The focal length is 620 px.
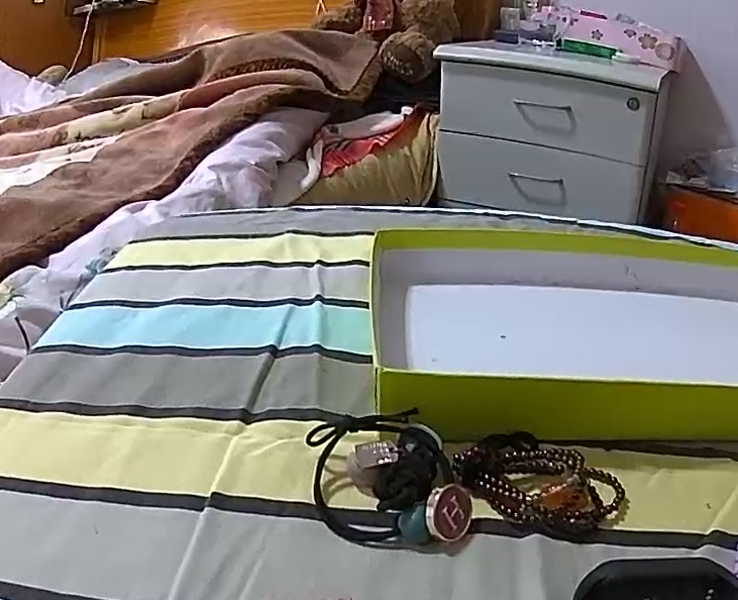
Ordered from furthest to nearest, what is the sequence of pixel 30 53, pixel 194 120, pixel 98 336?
pixel 30 53
pixel 194 120
pixel 98 336

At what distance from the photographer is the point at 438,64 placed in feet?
3.722

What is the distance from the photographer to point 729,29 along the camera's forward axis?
3.852ft

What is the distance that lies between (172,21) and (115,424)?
76.67 inches

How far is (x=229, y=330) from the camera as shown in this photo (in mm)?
328

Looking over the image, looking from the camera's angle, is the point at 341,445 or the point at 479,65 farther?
the point at 479,65

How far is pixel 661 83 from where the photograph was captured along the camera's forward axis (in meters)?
0.939

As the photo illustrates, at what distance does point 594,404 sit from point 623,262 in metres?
0.163

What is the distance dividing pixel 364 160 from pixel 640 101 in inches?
18.77

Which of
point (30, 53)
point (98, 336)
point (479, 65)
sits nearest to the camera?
point (98, 336)

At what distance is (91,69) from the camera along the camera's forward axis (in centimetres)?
177.2

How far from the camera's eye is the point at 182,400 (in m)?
0.273

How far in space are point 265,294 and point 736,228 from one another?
1138mm

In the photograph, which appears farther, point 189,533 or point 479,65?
point 479,65

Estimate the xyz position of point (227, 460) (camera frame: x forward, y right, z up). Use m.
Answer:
(0.237, -0.057, -0.062)

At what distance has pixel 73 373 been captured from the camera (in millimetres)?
300

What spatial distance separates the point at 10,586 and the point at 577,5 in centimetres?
154.6

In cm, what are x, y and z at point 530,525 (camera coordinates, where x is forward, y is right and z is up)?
(20.5, 5.8, -7.9)

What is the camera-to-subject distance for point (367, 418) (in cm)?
23.0

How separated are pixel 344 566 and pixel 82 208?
2.114 feet

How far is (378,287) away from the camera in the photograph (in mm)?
343

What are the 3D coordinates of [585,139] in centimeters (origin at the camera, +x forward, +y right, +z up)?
(102.3, 36.5, 29.6)

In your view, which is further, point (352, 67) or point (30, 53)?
point (30, 53)
